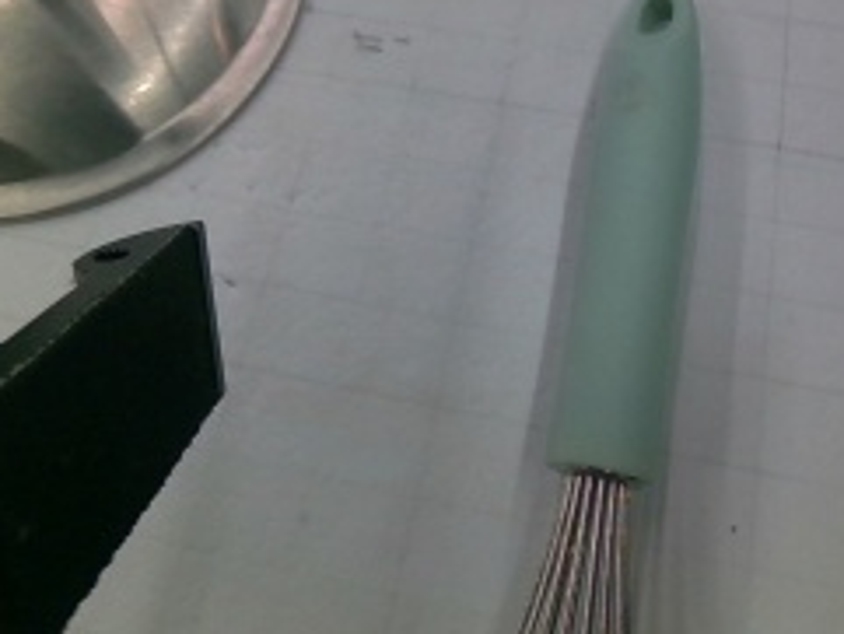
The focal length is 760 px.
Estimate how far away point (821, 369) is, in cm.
17.3
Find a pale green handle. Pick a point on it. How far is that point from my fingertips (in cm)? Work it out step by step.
Where the fingertips would meet: pixel (569, 264), depth ≈ 11.4 cm
Pale green handle: pixel (611, 429), depth ≈ 14.3 cm
Ahead = object depth - fingertip depth = 14.3 - 11.4 = 2.9 cm
Right of the fingertips ≈ 1.0 cm
Down from the fingertips ≈ 3.3 cm
Straight-line distance = √(ahead² + right² + down²) = √(2.9² + 1.0² + 3.3²) = 4.5 cm
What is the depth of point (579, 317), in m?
0.158
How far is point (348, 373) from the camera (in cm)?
17.6
